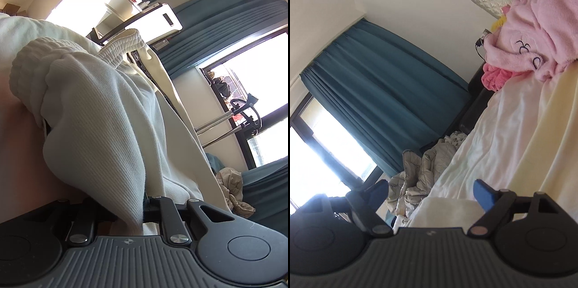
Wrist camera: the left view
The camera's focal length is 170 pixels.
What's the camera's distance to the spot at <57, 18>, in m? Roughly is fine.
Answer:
roughly 0.66 m
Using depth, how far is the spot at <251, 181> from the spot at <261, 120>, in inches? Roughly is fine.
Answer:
roughly 24 in
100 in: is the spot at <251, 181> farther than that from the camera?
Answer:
no
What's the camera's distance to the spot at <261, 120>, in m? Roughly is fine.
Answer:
roughly 1.04 m
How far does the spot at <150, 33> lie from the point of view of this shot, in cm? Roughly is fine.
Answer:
roughly 105 cm
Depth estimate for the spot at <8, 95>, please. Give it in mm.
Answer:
roughly 108 mm
